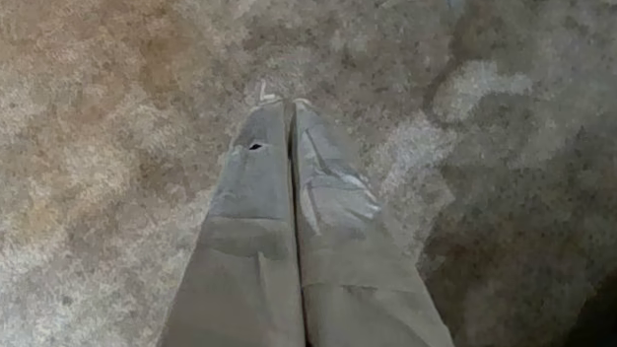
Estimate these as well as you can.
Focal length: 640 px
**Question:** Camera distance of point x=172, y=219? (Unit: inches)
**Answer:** 20.7

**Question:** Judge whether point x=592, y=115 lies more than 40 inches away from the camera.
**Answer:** nope

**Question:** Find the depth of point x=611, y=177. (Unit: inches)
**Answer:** 21.7

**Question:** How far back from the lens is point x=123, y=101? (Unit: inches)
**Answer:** 20.0

